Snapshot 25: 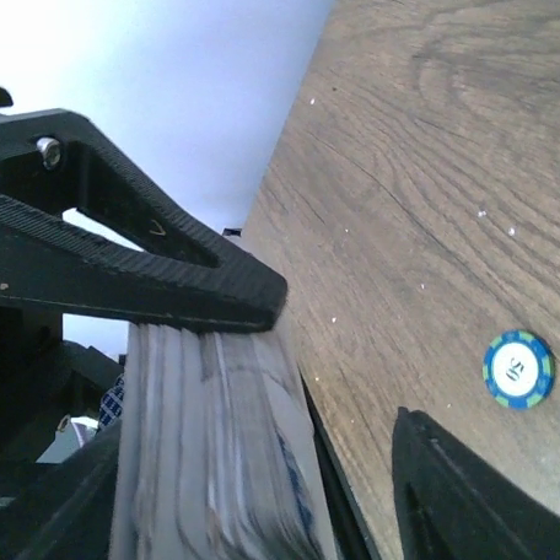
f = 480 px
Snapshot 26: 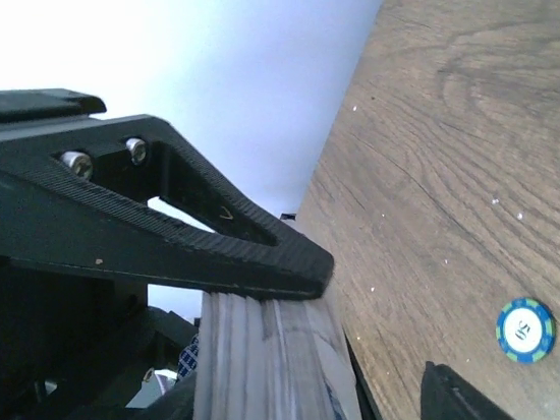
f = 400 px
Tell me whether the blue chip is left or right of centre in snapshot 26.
Right.
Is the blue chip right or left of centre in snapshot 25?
Right.
